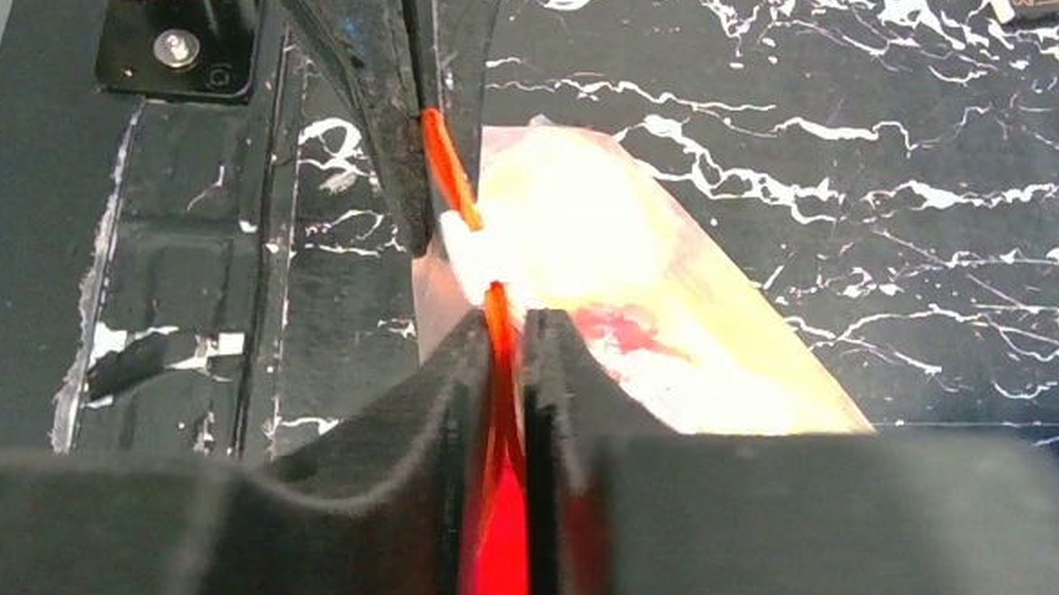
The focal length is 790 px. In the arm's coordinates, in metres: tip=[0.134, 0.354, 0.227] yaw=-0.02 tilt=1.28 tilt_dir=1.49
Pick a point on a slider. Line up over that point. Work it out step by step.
Slider: pixel (461, 243)
Where the gripper would land: (429, 456)
Offset right in the image ≈ -0.011 m (measured in the arm's xy plane; from this camera angle, the point appears right of the landing spot)
Offset up in the image ≈ 0.008 m
Image right, in the arm's axes = (cos(yaw), sin(yaw)) = (cos(-0.02), sin(-0.02)) = (1.000, -0.020)
Image up, in the arm's axes = (-sin(yaw), cos(yaw)) = (0.020, 1.000)
Move = offset right × image right + offset up × image up = -0.011 × (1.000, -0.020) + 0.008 × (0.020, 1.000) = (-0.011, 0.008) m
Target = tip + move = (0.134, 0.354) + (-0.011, 0.008) = (0.123, 0.362) m
Distance to move = √((-0.011)² + 0.008²) = 0.014 m
Lined up to begin with (within 0.02 m)? 0.014 < 0.02, so yes
